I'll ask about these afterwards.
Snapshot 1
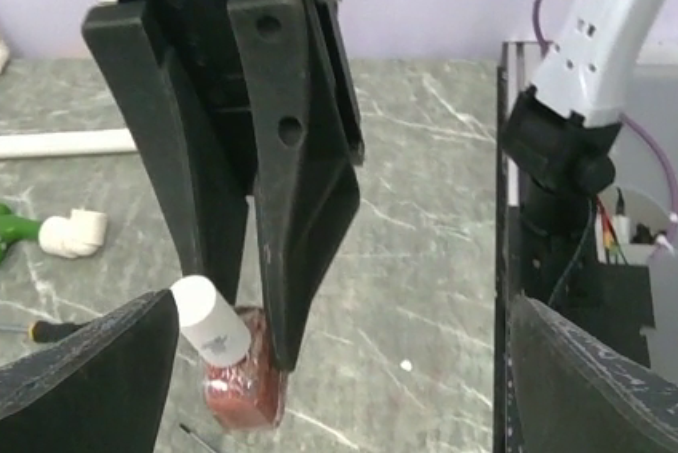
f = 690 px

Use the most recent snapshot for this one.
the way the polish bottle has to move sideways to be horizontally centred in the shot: right.
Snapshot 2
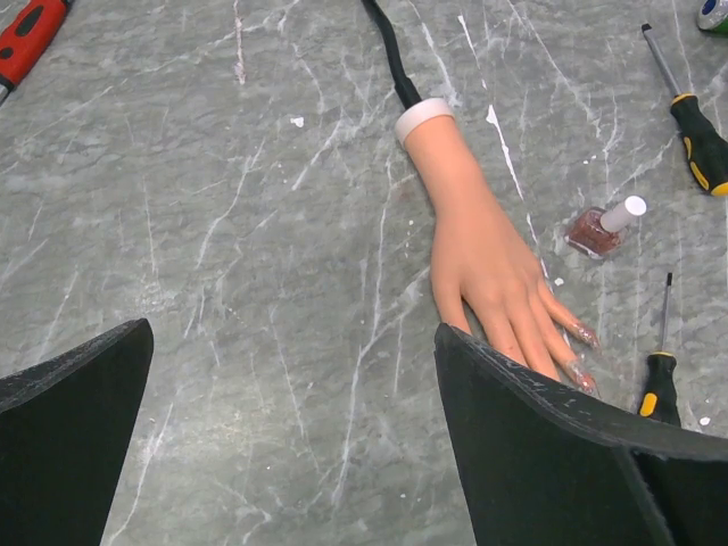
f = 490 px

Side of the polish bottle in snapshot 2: right.
